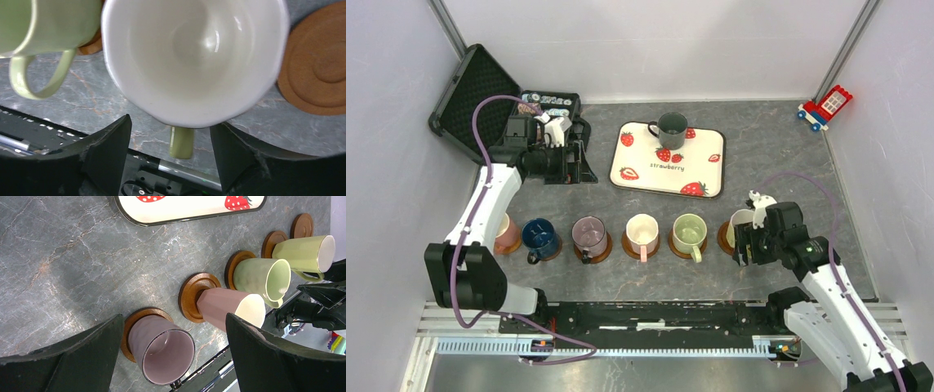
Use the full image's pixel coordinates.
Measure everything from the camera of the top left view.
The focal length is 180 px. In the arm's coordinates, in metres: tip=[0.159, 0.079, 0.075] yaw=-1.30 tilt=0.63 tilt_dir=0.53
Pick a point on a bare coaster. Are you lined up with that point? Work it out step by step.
Bare coaster: pixel (322, 69)
Spot straight below the gripper: (181, 96)
Gap right in the image ≈ 0.142 m
Gap up in the image ≈ 0.037 m
Image right, in the arm's axes = (cos(yaw), sin(yaw)) = (cos(-1.30), sin(-1.30)) = (0.267, -0.964)
Image up, in the arm's axes = (-sin(yaw), cos(yaw)) = (0.964, 0.267)
Move = gap right · image right + gap up · image up = 0.142 · (0.267, -0.964) + 0.037 · (0.964, 0.267) = (0.074, -0.127) m
Target = tip + move = (0.159, 0.079) + (0.074, -0.127) = (0.233, -0.048) m
Distance to move = √(0.074² + (-0.127)²) = 0.147 m
Lined up (within 0.02 m)? 0.147 ≥ 0.02, so no
